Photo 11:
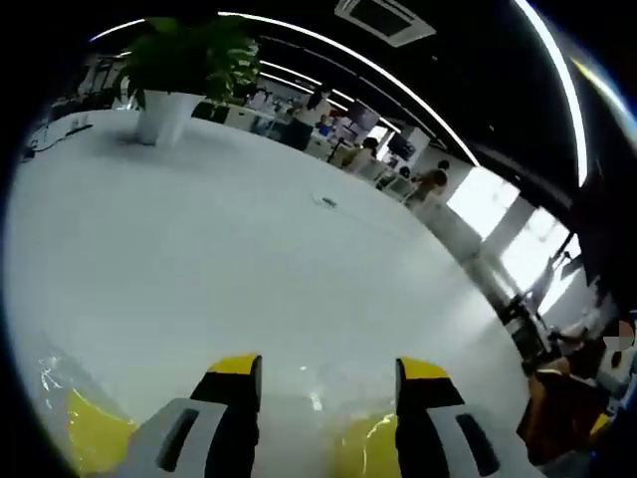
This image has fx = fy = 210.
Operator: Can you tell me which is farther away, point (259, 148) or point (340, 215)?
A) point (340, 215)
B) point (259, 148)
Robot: B)
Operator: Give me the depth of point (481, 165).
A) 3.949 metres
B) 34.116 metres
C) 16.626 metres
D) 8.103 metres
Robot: A)
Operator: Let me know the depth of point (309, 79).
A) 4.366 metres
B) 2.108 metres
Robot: A)
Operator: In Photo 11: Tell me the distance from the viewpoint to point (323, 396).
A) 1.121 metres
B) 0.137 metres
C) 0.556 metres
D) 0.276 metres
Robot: B)
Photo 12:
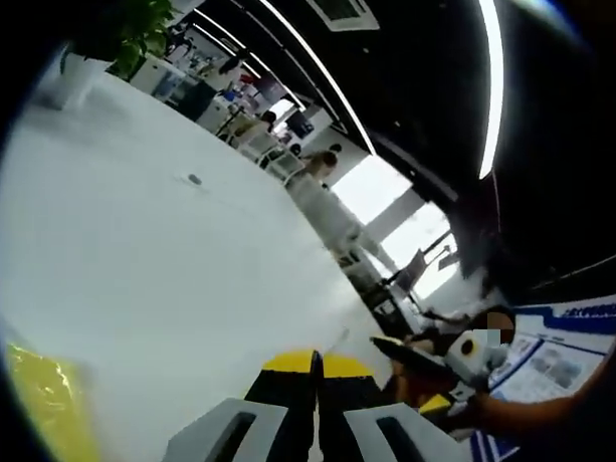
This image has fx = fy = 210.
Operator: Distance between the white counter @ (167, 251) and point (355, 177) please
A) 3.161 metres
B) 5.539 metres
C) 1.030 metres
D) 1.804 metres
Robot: B)
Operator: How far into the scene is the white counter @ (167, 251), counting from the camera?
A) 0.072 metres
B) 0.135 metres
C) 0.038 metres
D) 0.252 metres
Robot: D)
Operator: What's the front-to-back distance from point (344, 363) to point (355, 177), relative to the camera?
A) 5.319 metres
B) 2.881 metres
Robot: A)
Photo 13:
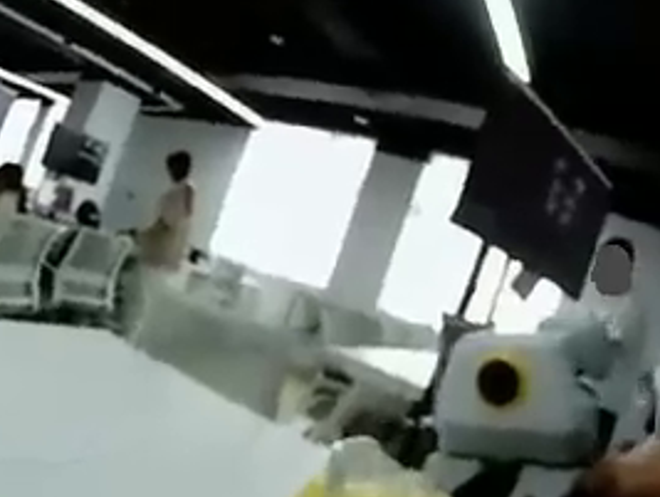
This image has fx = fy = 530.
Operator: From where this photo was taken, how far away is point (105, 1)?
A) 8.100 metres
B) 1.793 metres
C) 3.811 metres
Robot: C)
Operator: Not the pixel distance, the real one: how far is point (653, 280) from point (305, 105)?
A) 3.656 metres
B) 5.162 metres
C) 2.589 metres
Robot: A)
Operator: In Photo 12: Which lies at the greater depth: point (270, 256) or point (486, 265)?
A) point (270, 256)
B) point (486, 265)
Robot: B)
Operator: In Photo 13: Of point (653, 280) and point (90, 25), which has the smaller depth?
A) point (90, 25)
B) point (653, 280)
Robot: B)
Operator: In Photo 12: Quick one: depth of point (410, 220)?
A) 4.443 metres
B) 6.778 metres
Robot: A)
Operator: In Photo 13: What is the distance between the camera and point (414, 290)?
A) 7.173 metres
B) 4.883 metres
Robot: B)
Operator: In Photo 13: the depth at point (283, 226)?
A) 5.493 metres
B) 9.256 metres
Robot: A)
